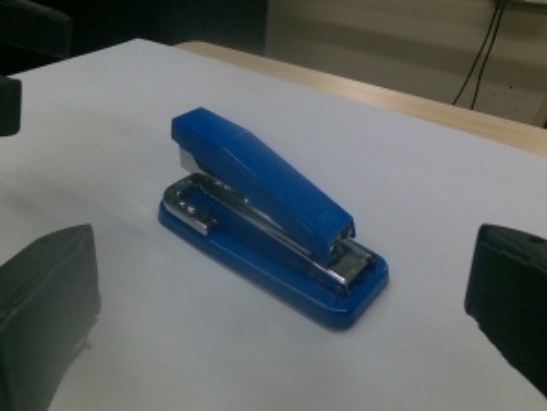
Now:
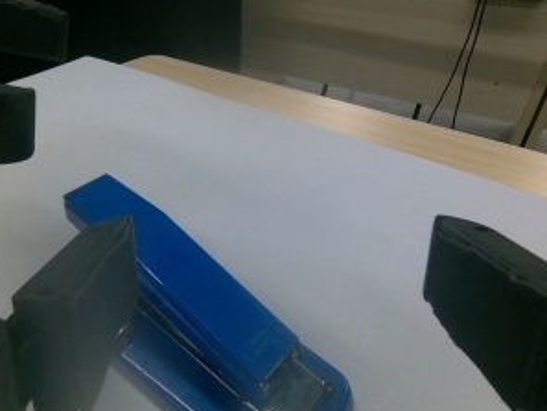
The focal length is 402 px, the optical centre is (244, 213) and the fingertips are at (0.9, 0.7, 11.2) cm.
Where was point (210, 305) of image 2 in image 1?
[289, 192]
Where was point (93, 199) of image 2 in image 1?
[195, 122]
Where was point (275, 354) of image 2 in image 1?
[338, 226]
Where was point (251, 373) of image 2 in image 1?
[321, 235]
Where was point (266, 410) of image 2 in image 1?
[329, 268]
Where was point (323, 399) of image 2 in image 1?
[368, 267]
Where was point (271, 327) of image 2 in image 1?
[334, 209]
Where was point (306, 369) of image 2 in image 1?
[355, 247]
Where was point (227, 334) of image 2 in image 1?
[303, 211]
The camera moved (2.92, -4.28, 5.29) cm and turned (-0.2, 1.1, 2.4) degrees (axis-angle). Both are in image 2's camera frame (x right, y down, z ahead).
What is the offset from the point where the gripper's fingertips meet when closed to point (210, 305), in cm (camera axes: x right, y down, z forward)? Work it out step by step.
In image 1: (289, 192)
Lens distortion: small
Corrected for the turn = (289, 192) rotated by (0.2, -1.1, -2.4) degrees = (280, 189)
Shift in y = 189 - 305 = -116 px
Pixels from centre = 189 - 213 = -24 px
Depth = (focal length * move down - pixels from centre * move ahead) / shift = (402 * (-4.28) - (-24) * 5.29) / (-116) = (-1720.56 - (-126.96)) / (-116) = -1593.6 / (-116) = 13.7 cm
Right of the camera = (x - centre x) * depth / focal length = (210 - 244) * 13.7 / 402 = -1.2 cm
Down from the camera = (y - centre y) * depth / focal length = (305 - 213) * 13.7 / 402 = 3.1 cm
From the fingertips = (right, down, depth) - fingertips = (-1.2, 3.1, 13.7) - (0.9, 0.7, 11.2) = (-2.1, 2.4, 2.5) cm
Between the fingers? no
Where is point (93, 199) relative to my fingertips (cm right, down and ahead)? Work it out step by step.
In image 1: (195, 122)
Lens distortion: small
Corrected for the turn = (195, 122) rotated by (0.2, -1.1, -2.4) degrees = (183, 123)
Shift in x = 183 - 93 = 90 px
Pixels from centre = 183 - 244 = -61 px
Depth = (focal length * move right - pixels from centre * move ahead) / shift = (402 * 2.92 - (-61) * 5.29) / 90 = (1173.84 - (-322.69)) / 90 = 1496.53 / 90 = 16.6 cm
Right of the camera = (x - centre x) * depth / focal length = (93 - 244) * 16.6 / 402 = -6.2 cm
Down from the camera = (y - centre y) * depth / focal length = (199 - 213) * 16.6 / 402 = -0.6 cm
From the fingertips = (right, down, depth) - fingertips = (-6.2, -0.6, 16.6) - (0.9, 0.7, 11.2) = (-7.1, -1.3, 5.4) cm
Between the fingers? no
